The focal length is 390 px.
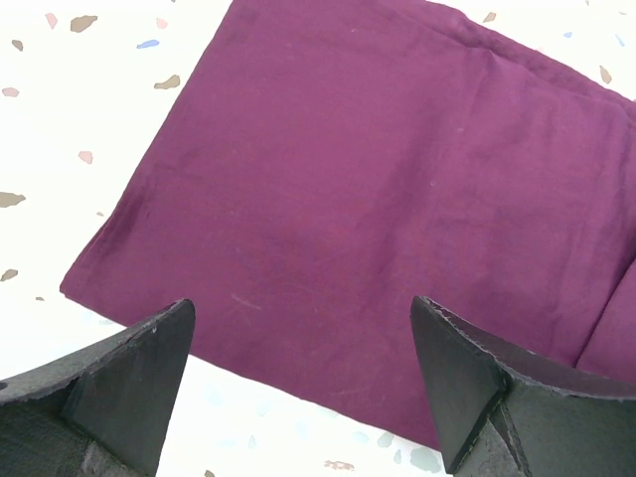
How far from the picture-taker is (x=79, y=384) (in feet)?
0.251

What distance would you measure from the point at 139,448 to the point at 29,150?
23.1 centimetres

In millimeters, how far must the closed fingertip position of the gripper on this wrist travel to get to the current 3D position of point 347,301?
109

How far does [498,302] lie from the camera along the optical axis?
267mm

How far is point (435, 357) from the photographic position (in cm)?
11.9

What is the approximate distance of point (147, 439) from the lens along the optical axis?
10.6 cm

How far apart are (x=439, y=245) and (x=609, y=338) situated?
139mm

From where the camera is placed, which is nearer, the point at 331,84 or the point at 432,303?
the point at 432,303

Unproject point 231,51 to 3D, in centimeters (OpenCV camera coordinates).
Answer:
(-6.8, -13.9, 28.1)

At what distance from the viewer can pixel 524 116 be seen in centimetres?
30.4

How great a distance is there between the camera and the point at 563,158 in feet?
0.986

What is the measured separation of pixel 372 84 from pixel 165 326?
24.1cm

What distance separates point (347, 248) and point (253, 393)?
0.355 feet

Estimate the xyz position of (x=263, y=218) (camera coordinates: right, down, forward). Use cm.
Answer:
(-4.0, -1.6, 25.8)

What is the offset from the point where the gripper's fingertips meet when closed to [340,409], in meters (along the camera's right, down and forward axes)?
(0.018, 0.080, 0.092)

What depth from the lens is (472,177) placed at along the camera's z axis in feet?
0.930

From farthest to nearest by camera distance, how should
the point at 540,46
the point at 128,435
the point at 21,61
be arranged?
the point at 540,46, the point at 21,61, the point at 128,435

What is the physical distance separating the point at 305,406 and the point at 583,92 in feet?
1.088

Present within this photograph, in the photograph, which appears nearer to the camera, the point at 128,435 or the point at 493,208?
the point at 128,435

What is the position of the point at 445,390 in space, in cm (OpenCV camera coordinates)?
(3.5, 4.3, 11.0)

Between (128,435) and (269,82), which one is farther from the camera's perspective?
(269,82)

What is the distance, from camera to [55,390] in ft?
0.233

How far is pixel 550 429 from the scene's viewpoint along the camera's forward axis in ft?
0.204

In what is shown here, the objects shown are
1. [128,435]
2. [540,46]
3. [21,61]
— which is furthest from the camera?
[540,46]

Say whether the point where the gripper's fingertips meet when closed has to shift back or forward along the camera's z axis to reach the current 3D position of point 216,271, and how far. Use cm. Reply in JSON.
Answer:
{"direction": "forward", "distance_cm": 9.7}

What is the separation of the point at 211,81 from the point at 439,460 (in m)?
0.297

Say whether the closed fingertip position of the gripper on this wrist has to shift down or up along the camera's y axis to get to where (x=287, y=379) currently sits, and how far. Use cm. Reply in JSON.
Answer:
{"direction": "down", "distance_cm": 6.1}
